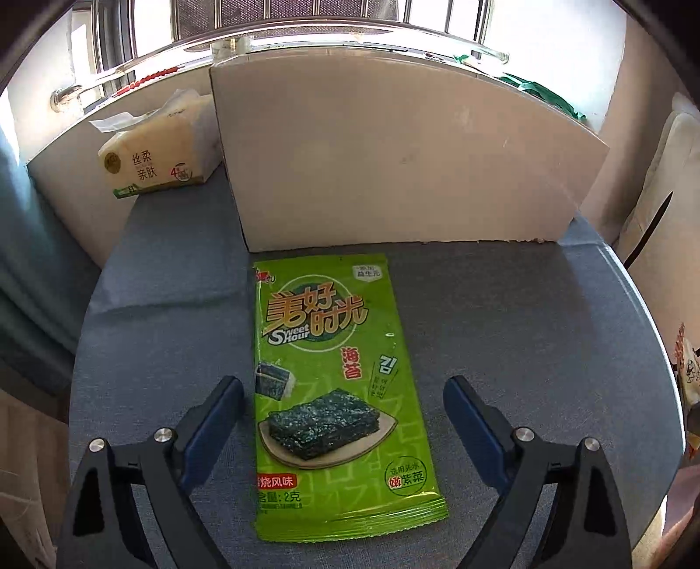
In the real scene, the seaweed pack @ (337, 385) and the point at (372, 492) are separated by 47 millimeters, point to point.
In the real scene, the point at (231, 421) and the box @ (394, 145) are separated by 149 millimeters, point to point.
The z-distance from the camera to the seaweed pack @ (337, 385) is 109 millimeters.
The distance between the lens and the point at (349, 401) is 106 millimeters.
